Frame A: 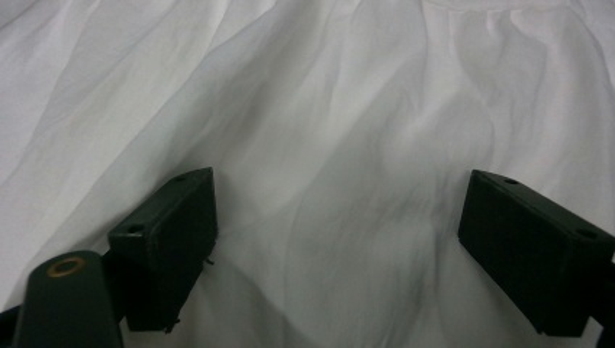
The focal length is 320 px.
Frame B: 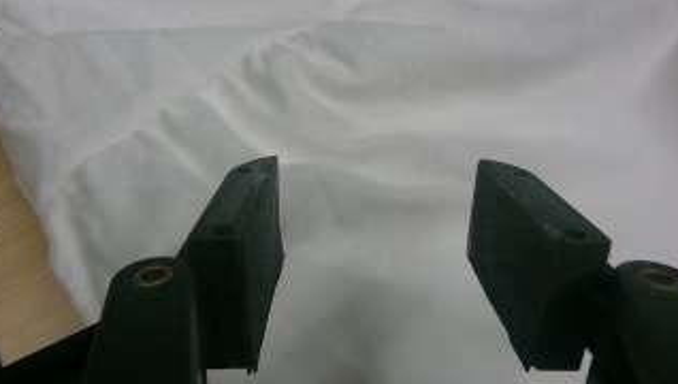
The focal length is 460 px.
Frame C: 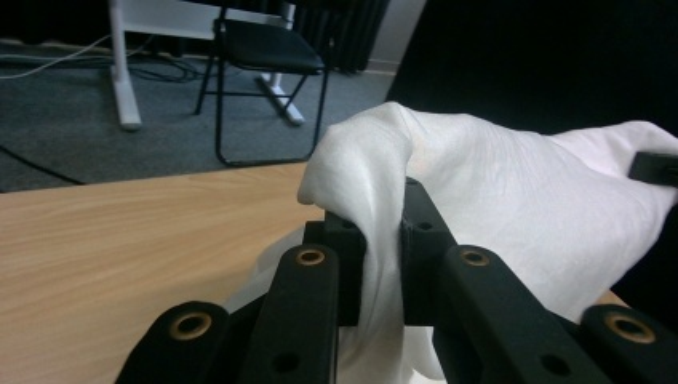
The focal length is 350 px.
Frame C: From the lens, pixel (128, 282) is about 29.5 cm away.
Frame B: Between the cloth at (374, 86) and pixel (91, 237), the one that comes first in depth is pixel (91, 237).
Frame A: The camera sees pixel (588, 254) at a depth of 6.5 cm.
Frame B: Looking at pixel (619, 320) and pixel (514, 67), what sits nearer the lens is pixel (619, 320).
